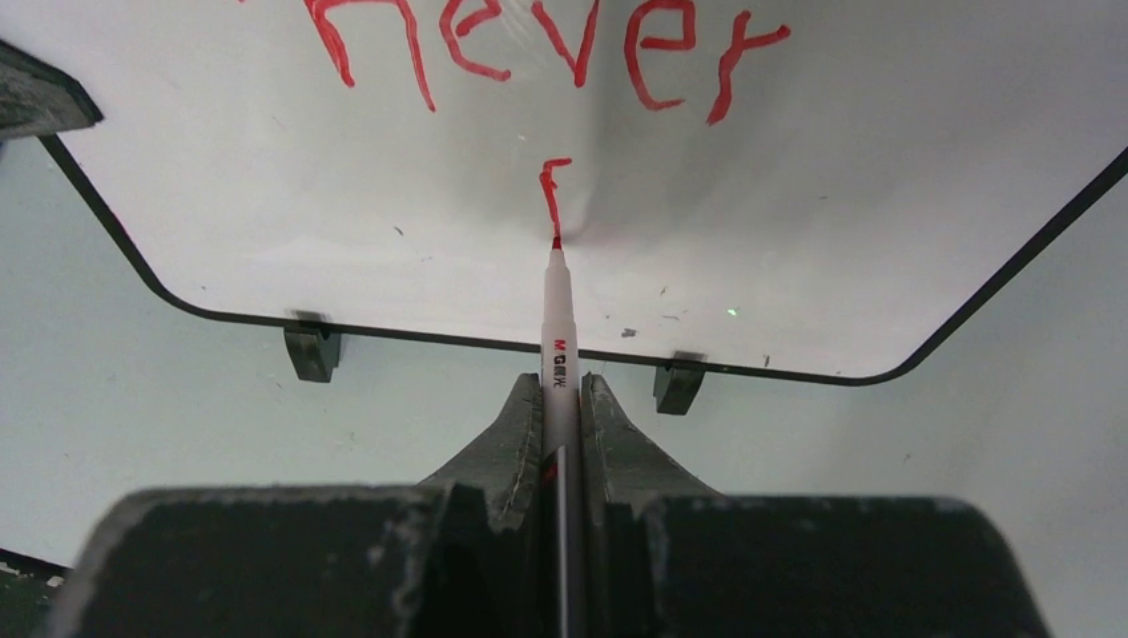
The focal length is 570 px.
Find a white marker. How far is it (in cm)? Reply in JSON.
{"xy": [558, 331], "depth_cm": 15.3}
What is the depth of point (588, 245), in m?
0.19
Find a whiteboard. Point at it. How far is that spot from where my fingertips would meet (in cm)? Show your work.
Where the fingertips would meet: pixel (567, 388), depth ~ 14.9 cm
Whiteboard: pixel (828, 152), depth ~ 15.8 cm
Forward = object depth - fingertip depth = 15.8 - 14.9 = 0.9 cm
Right of the fingertips ~ 7.2 cm
Down from the fingertips ~ -6.4 cm
Straight-line distance = sqrt(forward**2 + right**2 + down**2) = sqrt(0.9**2 + 7.2**2 + (-6.4)**2) = 9.7 cm
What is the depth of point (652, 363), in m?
0.25
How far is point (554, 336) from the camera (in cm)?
15.2
